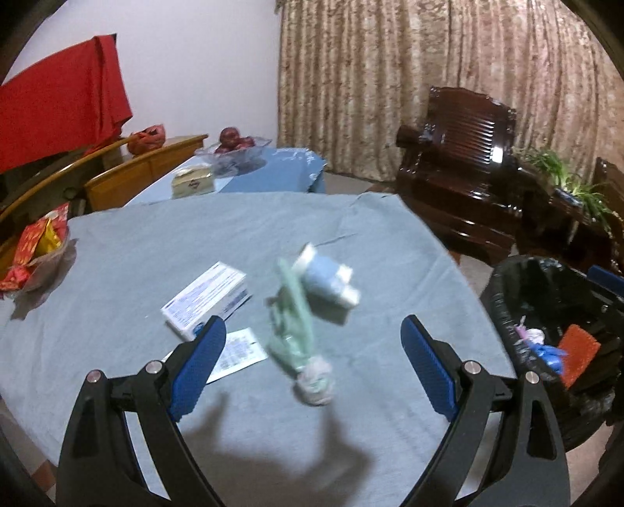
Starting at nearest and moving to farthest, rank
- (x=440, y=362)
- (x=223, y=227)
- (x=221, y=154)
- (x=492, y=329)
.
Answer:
1. (x=440, y=362)
2. (x=492, y=329)
3. (x=223, y=227)
4. (x=221, y=154)

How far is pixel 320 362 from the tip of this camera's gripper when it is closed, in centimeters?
8.0

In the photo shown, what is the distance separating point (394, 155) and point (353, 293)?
2.087 meters

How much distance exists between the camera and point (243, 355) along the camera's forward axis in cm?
22.8

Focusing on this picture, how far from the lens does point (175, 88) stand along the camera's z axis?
4.036 feet

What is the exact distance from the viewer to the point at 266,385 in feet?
0.670

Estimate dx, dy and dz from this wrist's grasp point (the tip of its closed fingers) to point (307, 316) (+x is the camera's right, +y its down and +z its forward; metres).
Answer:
(-0.006, 0.020, 0.084)

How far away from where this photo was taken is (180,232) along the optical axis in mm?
430

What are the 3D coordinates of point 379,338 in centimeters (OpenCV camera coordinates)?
(7.2, 9.0, 24.7)

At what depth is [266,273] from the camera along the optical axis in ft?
1.107

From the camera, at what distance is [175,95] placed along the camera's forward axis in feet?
4.149

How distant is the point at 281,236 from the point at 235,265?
0.328ft

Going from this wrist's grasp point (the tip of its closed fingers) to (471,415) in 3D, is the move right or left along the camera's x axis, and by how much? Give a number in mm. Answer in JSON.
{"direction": "right", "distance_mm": 44}

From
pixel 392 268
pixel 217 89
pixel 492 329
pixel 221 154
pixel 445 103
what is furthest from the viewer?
pixel 217 89

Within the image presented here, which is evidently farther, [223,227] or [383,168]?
[383,168]

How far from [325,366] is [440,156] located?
1.795m

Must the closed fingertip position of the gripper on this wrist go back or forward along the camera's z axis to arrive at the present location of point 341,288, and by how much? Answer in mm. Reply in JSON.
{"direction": "forward", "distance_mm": 116}

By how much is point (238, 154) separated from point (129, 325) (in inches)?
23.07

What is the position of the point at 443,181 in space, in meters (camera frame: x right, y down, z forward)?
(0.741, -0.425, 1.184)

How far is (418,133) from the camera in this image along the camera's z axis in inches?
42.88

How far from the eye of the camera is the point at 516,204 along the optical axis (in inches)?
36.78

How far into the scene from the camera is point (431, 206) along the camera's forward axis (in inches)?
47.69

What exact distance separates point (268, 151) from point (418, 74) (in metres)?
1.529

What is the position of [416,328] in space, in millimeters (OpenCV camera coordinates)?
(44, 31, 94)

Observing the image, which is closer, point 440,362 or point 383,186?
point 440,362

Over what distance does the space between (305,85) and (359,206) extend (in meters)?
2.198

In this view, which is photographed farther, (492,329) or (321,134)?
(321,134)
